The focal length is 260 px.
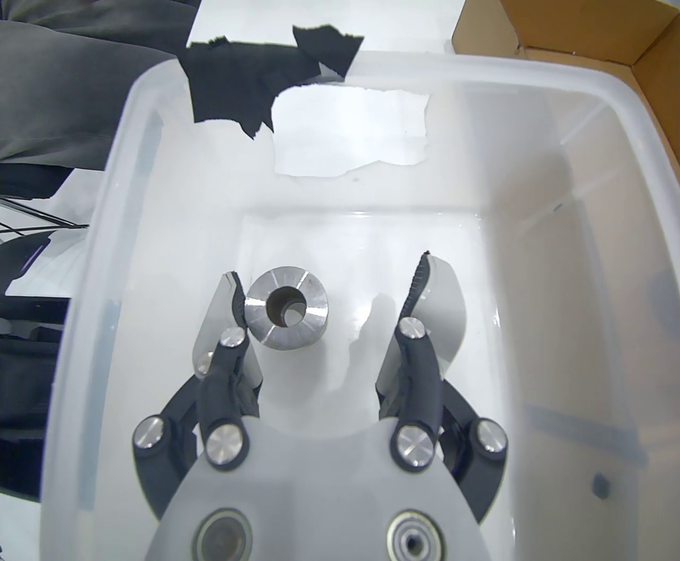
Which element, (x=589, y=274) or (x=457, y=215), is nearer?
(x=589, y=274)

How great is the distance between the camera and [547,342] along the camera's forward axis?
0.123 m

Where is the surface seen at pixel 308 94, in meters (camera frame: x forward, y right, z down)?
(0.101, -0.009, -0.071)

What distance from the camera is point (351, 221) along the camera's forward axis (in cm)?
18.1

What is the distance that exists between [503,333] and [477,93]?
0.133 m

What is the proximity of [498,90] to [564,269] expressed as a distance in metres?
0.087

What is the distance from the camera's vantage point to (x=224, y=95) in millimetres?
101

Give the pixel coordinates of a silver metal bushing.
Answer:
(287, 314)

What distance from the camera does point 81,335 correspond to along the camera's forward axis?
0.069 m

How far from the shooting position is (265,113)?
10.8cm

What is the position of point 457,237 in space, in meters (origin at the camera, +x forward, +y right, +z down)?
(0.175, 0.089, -0.023)

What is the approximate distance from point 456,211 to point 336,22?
0.766 ft

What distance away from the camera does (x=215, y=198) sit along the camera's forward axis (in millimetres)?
162

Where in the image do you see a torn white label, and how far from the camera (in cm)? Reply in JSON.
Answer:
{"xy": [351, 130], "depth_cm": 11.7}

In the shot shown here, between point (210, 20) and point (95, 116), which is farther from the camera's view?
point (95, 116)

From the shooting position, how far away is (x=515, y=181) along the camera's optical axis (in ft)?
0.467

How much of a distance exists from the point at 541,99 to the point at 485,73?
1.14 inches

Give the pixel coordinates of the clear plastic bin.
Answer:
(595, 222)

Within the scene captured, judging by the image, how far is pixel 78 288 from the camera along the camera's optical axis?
70 millimetres
